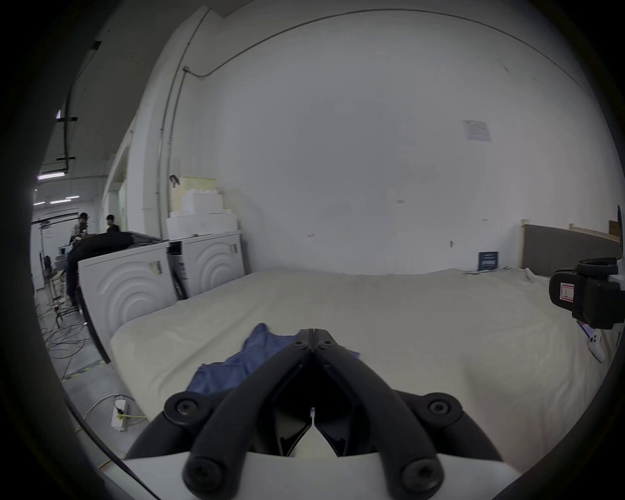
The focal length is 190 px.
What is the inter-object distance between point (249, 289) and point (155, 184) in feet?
5.174

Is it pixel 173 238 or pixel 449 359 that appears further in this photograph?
pixel 173 238

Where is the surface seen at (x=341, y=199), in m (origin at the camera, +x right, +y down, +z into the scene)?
(0.192, -0.351, 1.221)

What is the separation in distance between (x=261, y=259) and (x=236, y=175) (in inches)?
32.18

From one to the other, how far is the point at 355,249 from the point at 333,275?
0.244 metres

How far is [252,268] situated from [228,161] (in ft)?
3.490

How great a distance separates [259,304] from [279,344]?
0.322 meters

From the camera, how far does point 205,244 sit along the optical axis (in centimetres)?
110.9

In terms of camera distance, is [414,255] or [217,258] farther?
[217,258]

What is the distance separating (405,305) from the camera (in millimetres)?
658

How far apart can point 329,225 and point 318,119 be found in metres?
0.821

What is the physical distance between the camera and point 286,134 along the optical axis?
127.5 centimetres

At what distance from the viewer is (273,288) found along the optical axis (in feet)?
3.207

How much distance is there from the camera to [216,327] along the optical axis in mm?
589

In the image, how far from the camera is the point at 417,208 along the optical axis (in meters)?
1.037

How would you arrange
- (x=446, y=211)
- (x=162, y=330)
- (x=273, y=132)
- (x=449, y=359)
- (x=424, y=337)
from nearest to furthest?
(x=449, y=359) → (x=424, y=337) → (x=162, y=330) → (x=446, y=211) → (x=273, y=132)

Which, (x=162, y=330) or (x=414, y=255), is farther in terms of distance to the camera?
(x=414, y=255)

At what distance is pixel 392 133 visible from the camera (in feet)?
3.286

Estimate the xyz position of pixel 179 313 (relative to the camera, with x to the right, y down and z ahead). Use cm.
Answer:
(-60.8, 28.8, 66.8)

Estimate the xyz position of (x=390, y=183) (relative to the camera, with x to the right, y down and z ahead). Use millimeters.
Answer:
(502, -437, 1077)

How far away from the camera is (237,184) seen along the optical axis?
60.36 inches

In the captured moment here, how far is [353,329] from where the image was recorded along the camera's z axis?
1.810ft

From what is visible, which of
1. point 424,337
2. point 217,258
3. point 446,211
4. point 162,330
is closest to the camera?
point 424,337
